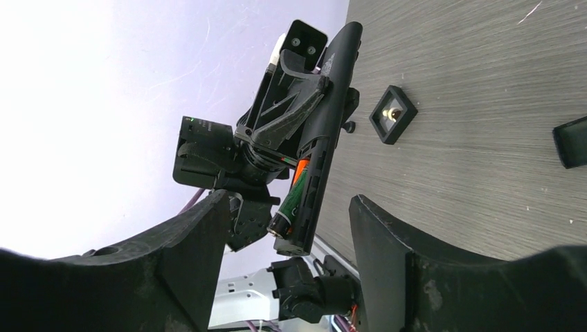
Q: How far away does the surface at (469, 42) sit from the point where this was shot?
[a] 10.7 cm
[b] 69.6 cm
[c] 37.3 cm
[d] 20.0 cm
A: c
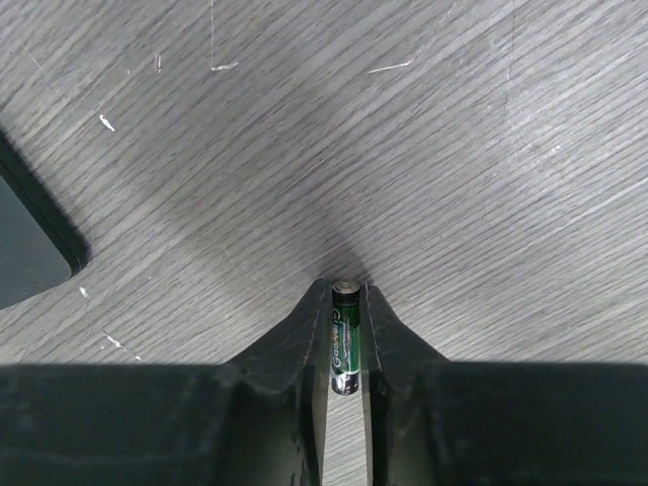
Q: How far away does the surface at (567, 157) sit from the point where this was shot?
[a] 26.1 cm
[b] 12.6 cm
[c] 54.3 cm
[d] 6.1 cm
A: b
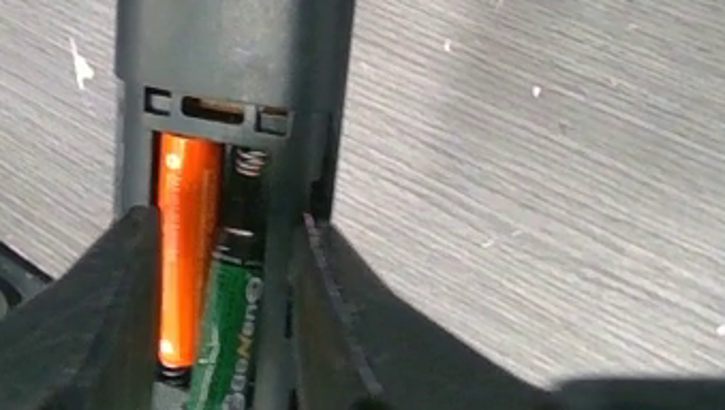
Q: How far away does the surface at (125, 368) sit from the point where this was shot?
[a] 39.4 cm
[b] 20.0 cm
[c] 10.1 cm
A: c
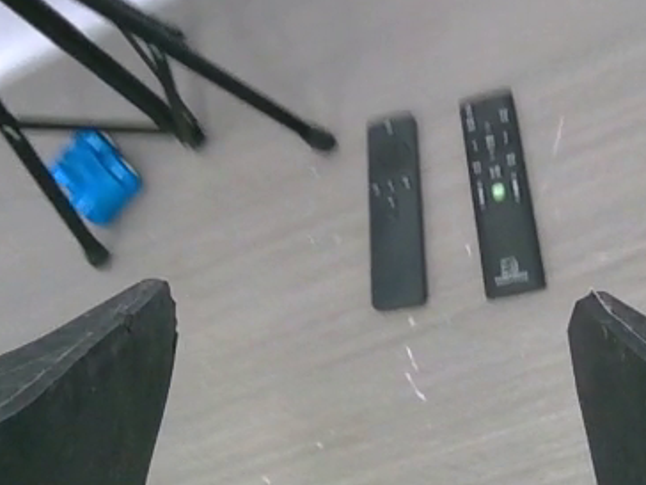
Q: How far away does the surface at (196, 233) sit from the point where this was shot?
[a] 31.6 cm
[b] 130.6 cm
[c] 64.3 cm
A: c
